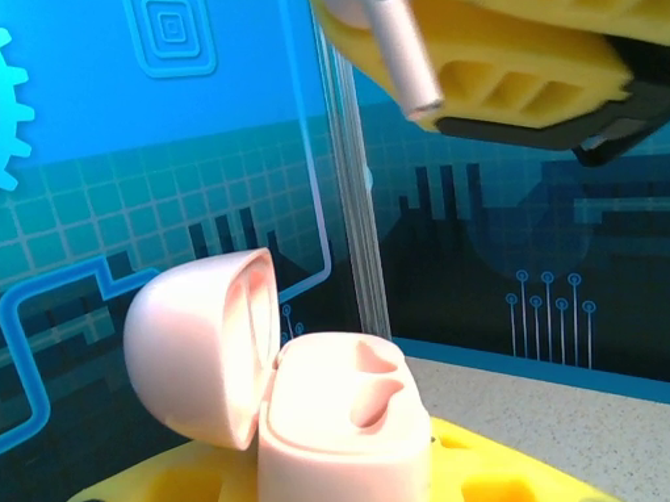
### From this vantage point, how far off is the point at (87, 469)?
I'd estimate 55.6 centimeters.

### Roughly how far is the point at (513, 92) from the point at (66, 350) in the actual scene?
I get 55.8 centimeters.

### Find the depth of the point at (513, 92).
Depth: 10.1 centimeters.

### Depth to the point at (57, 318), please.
About 52.9 centimeters.

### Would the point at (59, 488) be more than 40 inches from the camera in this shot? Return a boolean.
False

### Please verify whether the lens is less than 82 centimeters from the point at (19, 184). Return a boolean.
True

